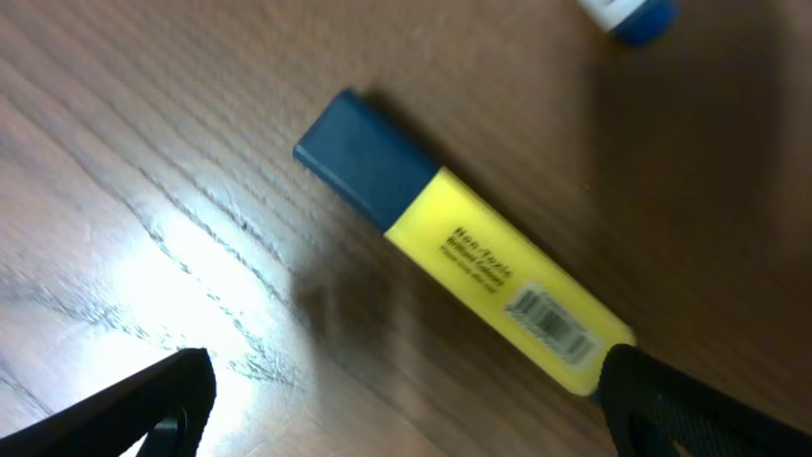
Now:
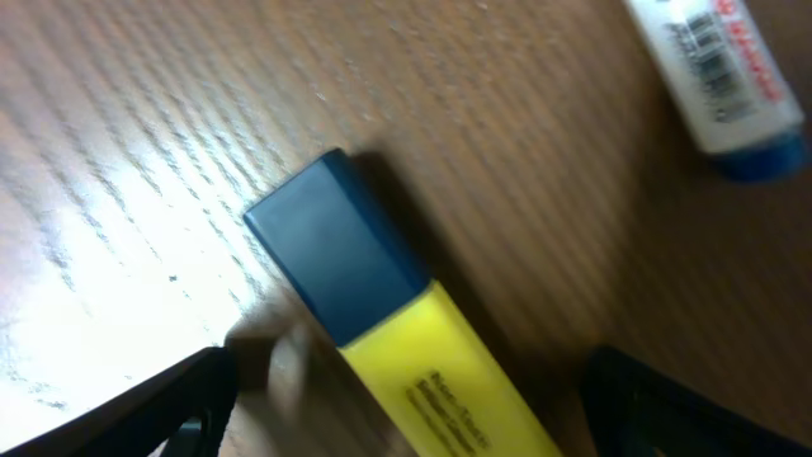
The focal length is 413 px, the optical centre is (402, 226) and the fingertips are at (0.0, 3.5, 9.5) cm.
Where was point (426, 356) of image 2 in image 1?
[449, 218]
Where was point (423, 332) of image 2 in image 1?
[443, 201]
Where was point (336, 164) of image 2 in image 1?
[350, 99]
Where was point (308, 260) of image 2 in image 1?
[348, 169]
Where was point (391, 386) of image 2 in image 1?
[428, 246]
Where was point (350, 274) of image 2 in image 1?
[381, 172]
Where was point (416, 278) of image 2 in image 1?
[429, 164]
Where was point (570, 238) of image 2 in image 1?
[533, 119]
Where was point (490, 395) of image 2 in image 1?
[503, 237]
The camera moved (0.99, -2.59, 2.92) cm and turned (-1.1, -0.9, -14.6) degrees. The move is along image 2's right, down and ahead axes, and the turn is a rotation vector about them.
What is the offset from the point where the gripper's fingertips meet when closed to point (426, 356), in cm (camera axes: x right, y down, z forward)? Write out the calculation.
Match in image 1: (449, 218)
Lens distortion: small
With the camera's turn undone = (449, 218) rotated by (1.1, 0.9, 14.6) degrees = (457, 223)
Parallax in y = 223 - 356 = -133 px
Pixels from centre = 223 - 226 = -3 px
Depth = (focal length * move down - pixels from centre * move ahead) / parallax = (413 * (-2.59) - (-3) * 2.92) / (-133) = (-1069.67 - (-8.76)) / (-133) = -1060.91 / (-133) = 8.0 cm
Right of the camera = (x - centre x) * depth / focal length = (426 - 402) * 8.0 / 413 = 0.5 cm
Down from the camera = (y - centre y) * depth / focal length = (356 - 226) * 8.0 / 413 = 2.5 cm
From the fingertips = (right, down, depth) - fingertips = (0.5, 2.5, 8.0) - (0.0, 3.5, 9.5) = (0.5, -1.0, -1.5) cm
Is that point where the fingertips would close? maybe
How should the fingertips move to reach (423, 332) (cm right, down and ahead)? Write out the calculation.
Match in image 1: (443, 201)
Lens distortion: small
With the camera's turn undone = (443, 201) rotated by (1.1, 0.9, 14.6) degrees = (456, 205)
Parallax in y = 205 - 332 = -127 px
Pixels from centre = 205 - 226 = -21 px
Depth = (focal length * move down - pixels from centre * move ahead) / parallax = (413 * (-2.59) - (-21) * 2.92) / (-127) = (-1069.67 - (-61.32)) / (-127) = -1008.35 / (-127) = 7.9 cm
Right of the camera = (x - centre x) * depth / focal length = (423 - 402) * 7.9 / 413 = 0.4 cm
Down from the camera = (y - centre y) * depth / focal length = (332 - 226) * 7.9 / 413 = 2.0 cm
From the fingertips = (right, down, depth) - fingertips = (0.4, 2.0, 7.9) - (0.0, 3.5, 9.5) = (0.4, -1.5, -1.6) cm
Is that point where the fingertips would close? no
